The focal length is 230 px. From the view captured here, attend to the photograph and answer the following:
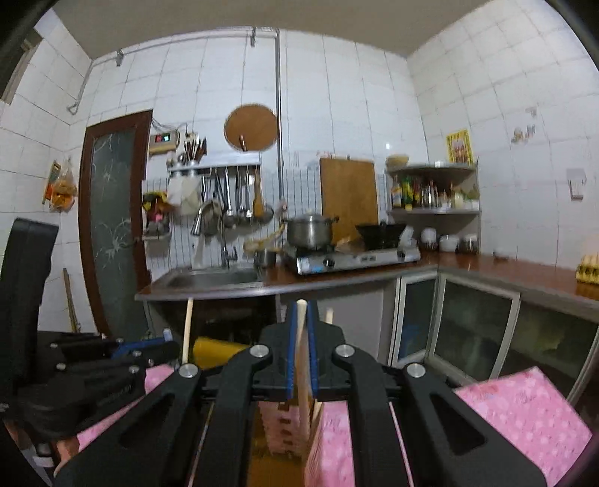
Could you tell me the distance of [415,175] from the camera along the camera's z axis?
151.3cm

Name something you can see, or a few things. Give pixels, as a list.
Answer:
- slim wooden chopstick [301,374]

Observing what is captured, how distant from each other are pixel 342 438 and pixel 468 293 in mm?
1077

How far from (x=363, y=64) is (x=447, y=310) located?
204.2 cm

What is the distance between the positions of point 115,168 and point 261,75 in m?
1.25

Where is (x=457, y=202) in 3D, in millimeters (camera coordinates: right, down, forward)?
(1089, -301, 1313)

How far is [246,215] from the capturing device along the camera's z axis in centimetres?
131.7

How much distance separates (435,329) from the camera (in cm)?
113.5

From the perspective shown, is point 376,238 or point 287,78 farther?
point 287,78

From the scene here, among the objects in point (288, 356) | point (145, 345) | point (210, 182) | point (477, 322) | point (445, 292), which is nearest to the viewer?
point (288, 356)

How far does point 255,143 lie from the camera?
53.89 inches

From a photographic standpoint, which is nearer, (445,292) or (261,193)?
(445,292)

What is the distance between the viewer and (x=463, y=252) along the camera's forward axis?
135.5cm

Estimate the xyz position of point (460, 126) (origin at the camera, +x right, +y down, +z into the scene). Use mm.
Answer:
(1259, -939, 1309)

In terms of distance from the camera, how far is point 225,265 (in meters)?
1.28

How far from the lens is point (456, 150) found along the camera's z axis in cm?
141.2

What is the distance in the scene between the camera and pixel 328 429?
0.772 feet

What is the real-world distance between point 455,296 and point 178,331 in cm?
150.3
